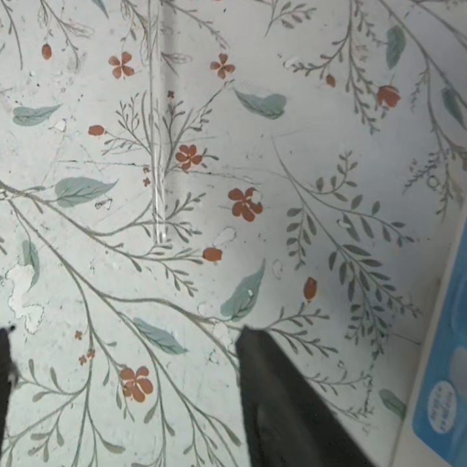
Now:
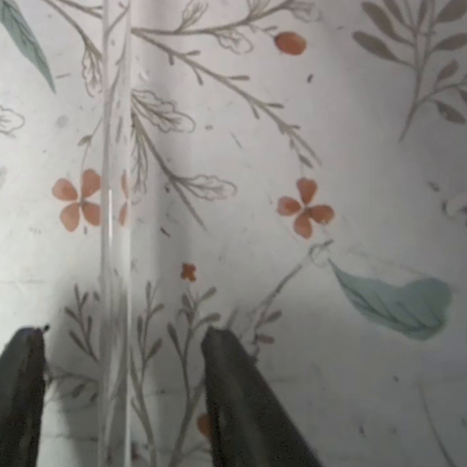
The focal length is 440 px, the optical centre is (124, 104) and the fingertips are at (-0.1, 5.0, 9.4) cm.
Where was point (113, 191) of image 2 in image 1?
[136, 61]
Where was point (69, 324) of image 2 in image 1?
[117, 117]
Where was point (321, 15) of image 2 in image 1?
out of view
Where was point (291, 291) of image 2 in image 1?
[216, 101]
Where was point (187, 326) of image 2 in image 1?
[170, 116]
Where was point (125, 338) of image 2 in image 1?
[143, 122]
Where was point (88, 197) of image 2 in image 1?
[125, 63]
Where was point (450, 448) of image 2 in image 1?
[285, 162]
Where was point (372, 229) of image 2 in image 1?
[252, 74]
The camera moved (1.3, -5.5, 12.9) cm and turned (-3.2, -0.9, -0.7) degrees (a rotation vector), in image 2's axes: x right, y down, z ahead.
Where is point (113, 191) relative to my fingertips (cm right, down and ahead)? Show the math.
Match in image 1: (136, 61)
Lens distortion: small, but non-square pixels can throw off triangulation
Depth ~ 10.9 cm
Right of the camera ~ -0.3 cm
Down from the camera ~ 2.0 cm
Offset = (right, down, depth) - fingertips = (-0.3, 2.0, 10.9) - (-0.1, 5.0, 9.4) = (-0.2, -3.0, 1.5) cm
Between the fingers? no
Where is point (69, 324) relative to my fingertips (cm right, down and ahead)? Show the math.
Match in image 1: (117, 117)
Lens distortion: small
With the camera's turn undone = (117, 117) rotated by (3.2, 0.9, 0.7) degrees = (124, 92)
Parallax in y = 92 - 324 = -232 px
Pixels from centre = 92 - 104 = -12 px
Depth = (focal length * move down - pixels from centre * move ahead) / parallax = (440 * (-5.5) - (-12) * 12.9) / (-232) = (-2420 - (-154.8)) / (-232) = -2265.2 / (-232) = 9.8 cm
Right of the camera ~ -1.2 cm
Down from the camera ~ 4.6 cm
Offset = (right, down, depth) - fingertips = (-1.2, 4.6, 9.8) - (-0.1, 5.0, 9.4) = (-1.1, -0.4, 0.4) cm
Between the fingers? yes
